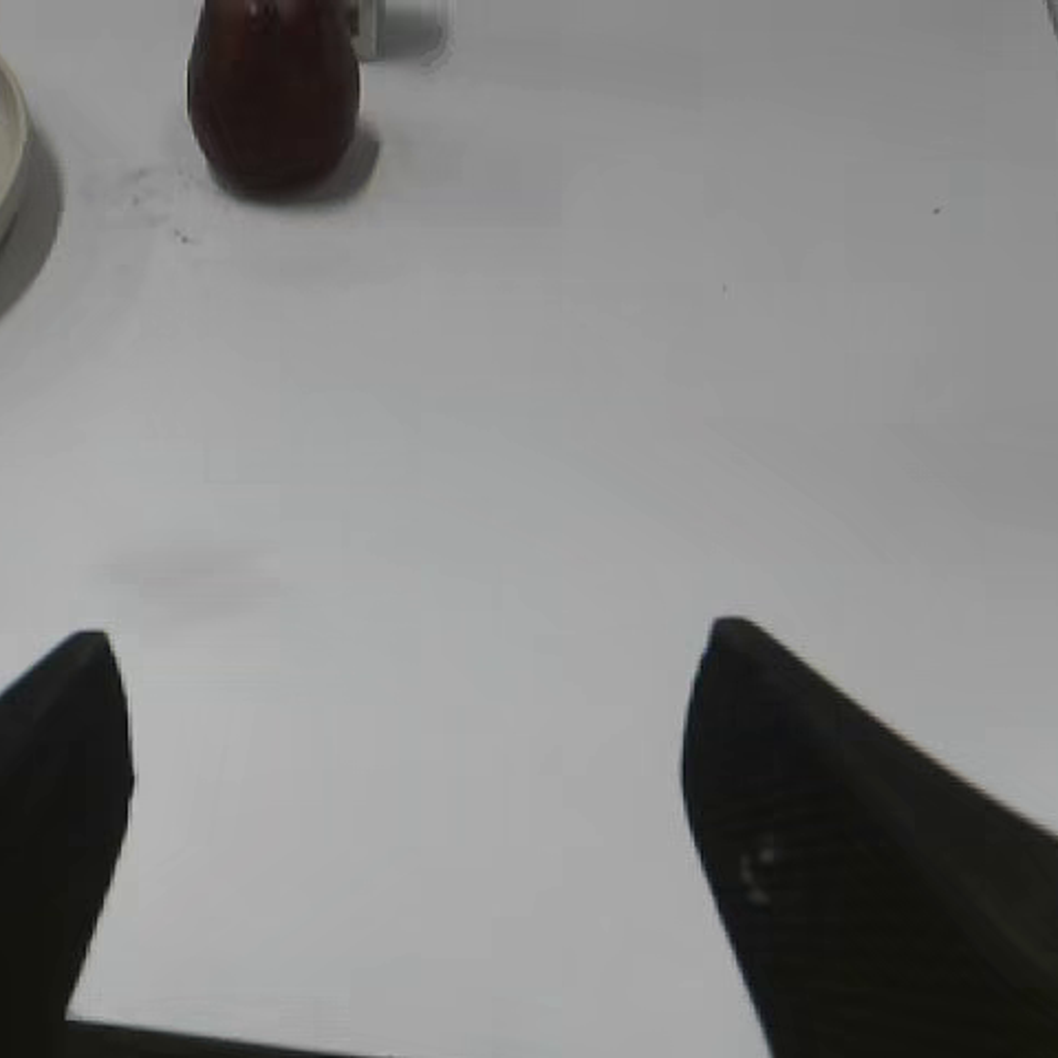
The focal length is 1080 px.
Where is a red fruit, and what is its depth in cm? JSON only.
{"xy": [274, 91], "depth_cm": 44.6}
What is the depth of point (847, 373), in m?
0.452
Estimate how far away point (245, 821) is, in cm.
34.5
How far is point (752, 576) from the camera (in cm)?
39.7
